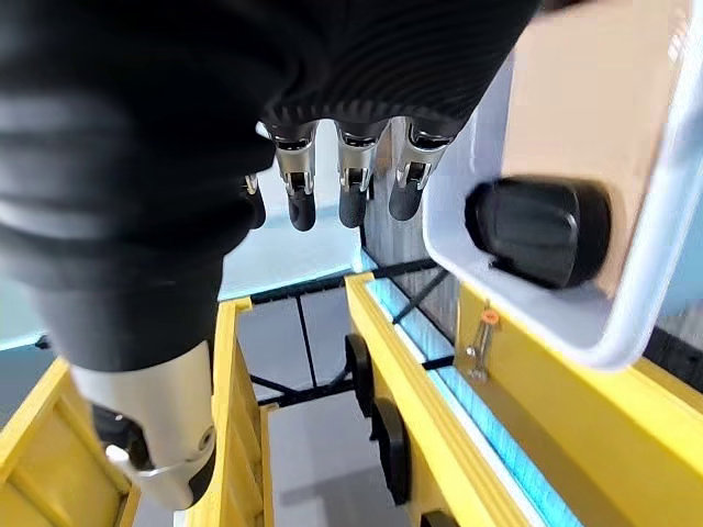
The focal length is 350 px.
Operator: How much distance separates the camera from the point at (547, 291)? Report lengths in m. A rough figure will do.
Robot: It's 0.42 m away.
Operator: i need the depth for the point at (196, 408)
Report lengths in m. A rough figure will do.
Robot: About 0.07 m.
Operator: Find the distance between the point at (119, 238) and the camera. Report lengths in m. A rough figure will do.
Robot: Looks like 0.05 m.
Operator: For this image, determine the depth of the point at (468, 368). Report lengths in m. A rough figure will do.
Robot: Approximately 0.98 m.
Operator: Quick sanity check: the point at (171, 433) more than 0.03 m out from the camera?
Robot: Yes
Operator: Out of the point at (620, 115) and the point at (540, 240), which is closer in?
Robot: I'd say the point at (620, 115).
